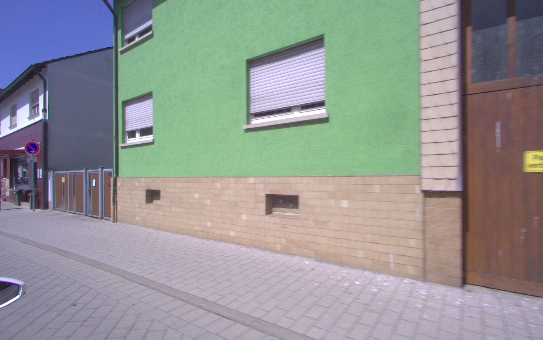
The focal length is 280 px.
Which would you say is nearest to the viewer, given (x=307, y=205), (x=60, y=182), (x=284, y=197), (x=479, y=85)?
(x=479, y=85)

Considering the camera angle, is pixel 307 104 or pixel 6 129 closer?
pixel 307 104

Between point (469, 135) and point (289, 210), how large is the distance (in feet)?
9.97

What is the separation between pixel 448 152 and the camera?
12.0 ft

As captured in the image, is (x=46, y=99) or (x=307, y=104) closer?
(x=307, y=104)

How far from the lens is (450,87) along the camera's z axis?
3.63 meters

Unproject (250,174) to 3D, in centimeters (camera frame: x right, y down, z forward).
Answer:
(-44, -2, 573)

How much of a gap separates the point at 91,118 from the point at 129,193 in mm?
8549

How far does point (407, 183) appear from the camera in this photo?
3.94 m

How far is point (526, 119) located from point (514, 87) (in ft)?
1.36

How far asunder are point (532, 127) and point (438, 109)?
42.5 inches

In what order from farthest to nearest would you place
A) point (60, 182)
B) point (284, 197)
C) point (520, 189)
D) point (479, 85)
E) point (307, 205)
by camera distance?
point (60, 182), point (284, 197), point (307, 205), point (479, 85), point (520, 189)

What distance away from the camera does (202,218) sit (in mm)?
6499

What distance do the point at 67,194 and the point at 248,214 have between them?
33.7ft

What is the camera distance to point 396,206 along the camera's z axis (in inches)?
158

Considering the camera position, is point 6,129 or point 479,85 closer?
point 479,85

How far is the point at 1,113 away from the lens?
785 inches

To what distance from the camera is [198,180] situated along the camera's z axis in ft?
21.6

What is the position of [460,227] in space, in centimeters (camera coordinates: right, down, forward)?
(245, 65, 360)

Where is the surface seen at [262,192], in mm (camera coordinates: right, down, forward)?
(-195, 328, 5465)

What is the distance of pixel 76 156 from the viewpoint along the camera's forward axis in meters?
13.9

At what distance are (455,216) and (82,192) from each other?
12.2m

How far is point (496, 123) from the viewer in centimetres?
362
